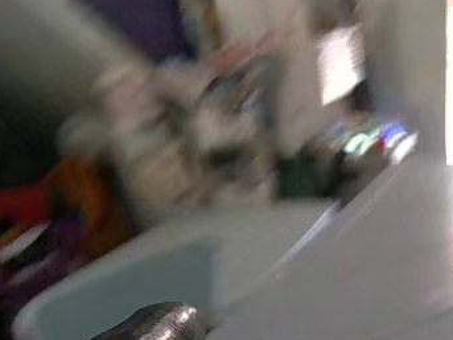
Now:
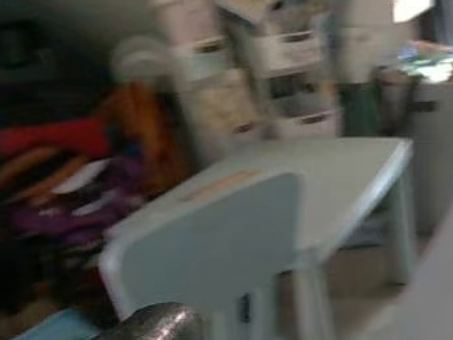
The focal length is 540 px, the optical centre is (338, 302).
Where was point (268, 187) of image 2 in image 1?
[182, 253]
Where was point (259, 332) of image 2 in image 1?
out of view
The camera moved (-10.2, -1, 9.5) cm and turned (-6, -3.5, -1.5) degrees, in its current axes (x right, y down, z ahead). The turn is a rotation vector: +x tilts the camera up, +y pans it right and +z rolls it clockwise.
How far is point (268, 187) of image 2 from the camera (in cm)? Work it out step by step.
In image 1: (182, 253)
Lens distortion: small
Without the rotation = (182, 253) rotated by (6, 3.5, 1.5) degrees = (217, 193)
Disparity in x = 217 - 268 = -51 px
Pixels from centre = 217 - 338 = -121 px
Depth = (focal length * move right - pixels from centre * move ahead) / disparity = (540 * (-10.2) - (-121) * 9.5) / (-51) = (-5508 - (-1149.5)) / (-51) = -4358.5 / (-51) = 85.5 cm
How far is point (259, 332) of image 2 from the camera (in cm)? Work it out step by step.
In image 1: out of view, so can't triangulate
Depth by eye ≈ 94.6 cm
